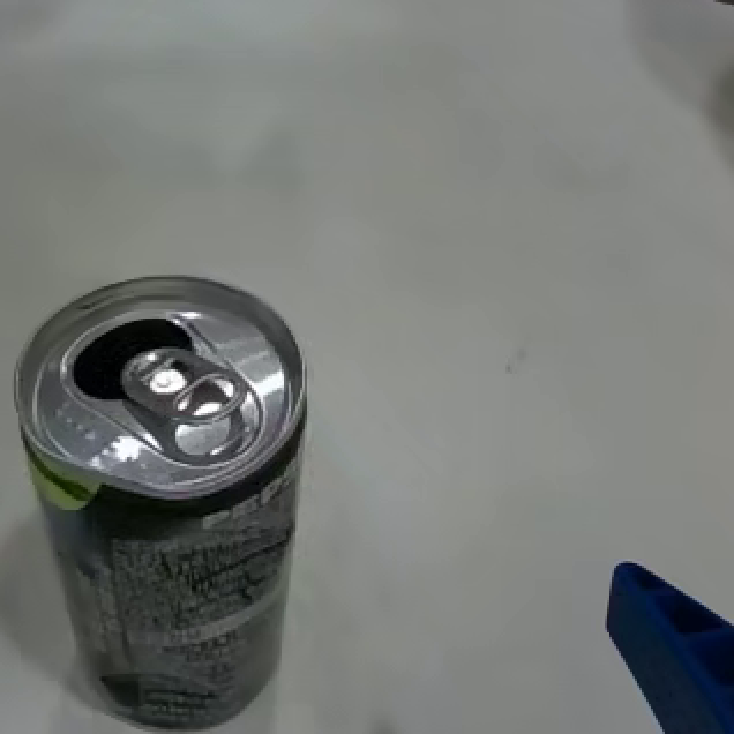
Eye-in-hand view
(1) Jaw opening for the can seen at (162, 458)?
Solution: 47 mm
